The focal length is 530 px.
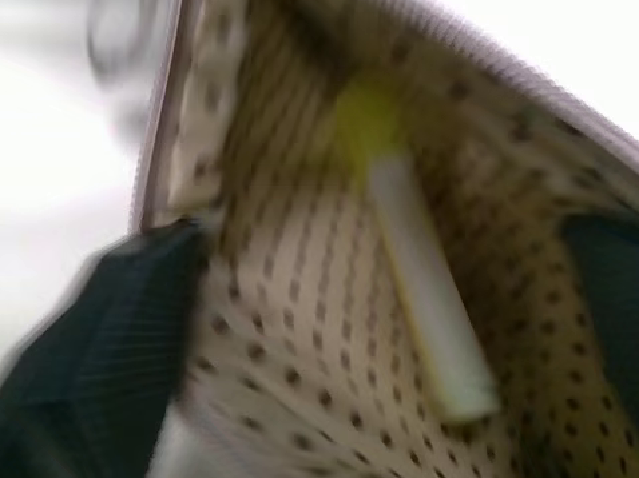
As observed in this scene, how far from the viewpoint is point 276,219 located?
118 mm

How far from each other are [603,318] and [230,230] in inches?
2.69

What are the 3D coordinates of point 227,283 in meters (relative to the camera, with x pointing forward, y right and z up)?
(0.102, -0.017, -0.008)

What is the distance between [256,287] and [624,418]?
68mm

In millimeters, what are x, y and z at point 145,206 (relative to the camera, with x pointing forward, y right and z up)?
(91, -30, 6)

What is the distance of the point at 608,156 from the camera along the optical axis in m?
0.074

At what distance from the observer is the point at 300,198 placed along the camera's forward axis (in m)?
0.125

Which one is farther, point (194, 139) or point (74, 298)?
point (194, 139)

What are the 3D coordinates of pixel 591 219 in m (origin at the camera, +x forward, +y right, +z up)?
(0.086, 0.045, 0.003)

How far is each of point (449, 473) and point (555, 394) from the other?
0.028 metres

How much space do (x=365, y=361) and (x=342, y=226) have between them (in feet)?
0.111

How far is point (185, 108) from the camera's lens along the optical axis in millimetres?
97

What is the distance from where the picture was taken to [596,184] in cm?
8.1

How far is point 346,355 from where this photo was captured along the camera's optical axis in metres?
0.114

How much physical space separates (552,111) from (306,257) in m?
0.063

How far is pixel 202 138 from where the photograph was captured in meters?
0.098

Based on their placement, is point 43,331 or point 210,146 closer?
point 43,331

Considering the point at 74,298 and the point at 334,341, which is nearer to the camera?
the point at 74,298

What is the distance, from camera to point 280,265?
0.115 metres

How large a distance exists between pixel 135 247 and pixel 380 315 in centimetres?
6.7

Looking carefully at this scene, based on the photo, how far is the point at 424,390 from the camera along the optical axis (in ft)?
0.405
